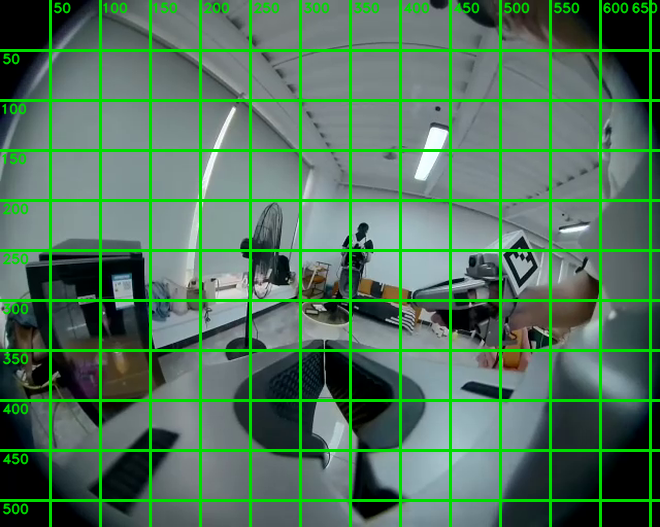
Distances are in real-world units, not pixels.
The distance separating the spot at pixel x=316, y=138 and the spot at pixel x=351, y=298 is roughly 2.77m.
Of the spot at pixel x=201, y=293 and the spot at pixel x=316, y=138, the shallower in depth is the spot at pixel x=201, y=293.
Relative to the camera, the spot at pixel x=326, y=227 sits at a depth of 3.30m.
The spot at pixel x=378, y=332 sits 2.34m from the camera.
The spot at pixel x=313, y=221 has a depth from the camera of 2.70m.
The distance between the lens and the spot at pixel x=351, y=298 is 2.86m.
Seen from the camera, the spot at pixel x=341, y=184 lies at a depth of 3.29m.
